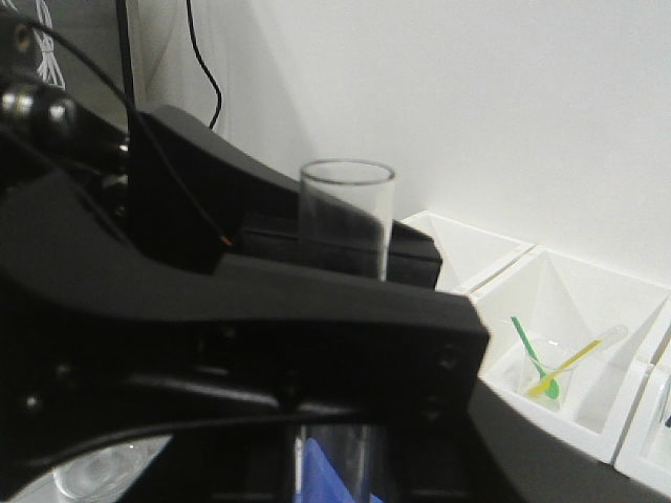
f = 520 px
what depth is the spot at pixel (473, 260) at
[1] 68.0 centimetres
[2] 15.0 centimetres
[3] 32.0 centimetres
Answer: 1
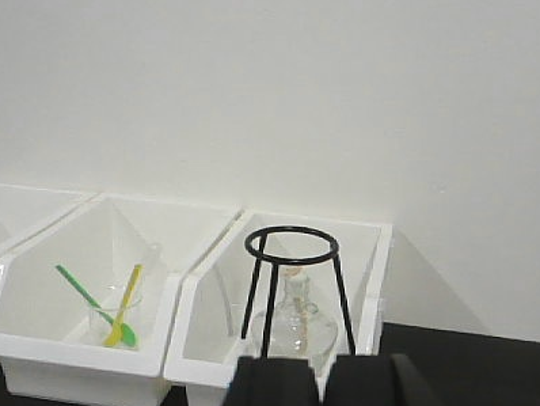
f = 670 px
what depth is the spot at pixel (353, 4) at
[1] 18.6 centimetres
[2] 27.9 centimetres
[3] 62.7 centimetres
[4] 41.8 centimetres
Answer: 3
